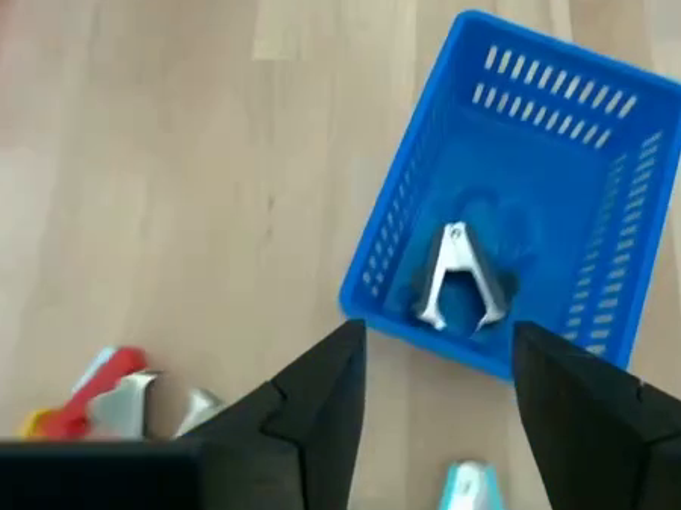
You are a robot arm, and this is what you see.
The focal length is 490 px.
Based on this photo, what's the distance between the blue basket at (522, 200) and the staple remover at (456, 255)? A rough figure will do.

53 mm

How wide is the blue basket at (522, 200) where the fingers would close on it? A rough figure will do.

113 mm

